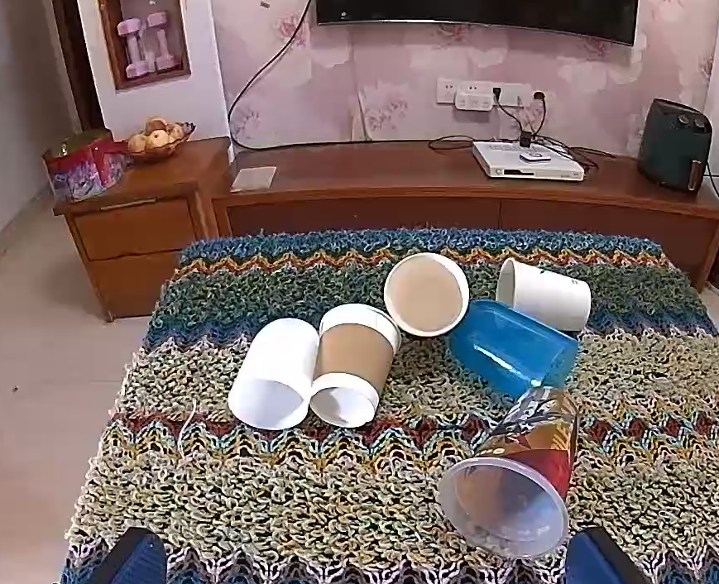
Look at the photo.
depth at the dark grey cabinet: dark grey cabinet not found
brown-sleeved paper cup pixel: (356, 368)
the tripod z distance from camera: tripod not found
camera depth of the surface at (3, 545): 93.7 cm
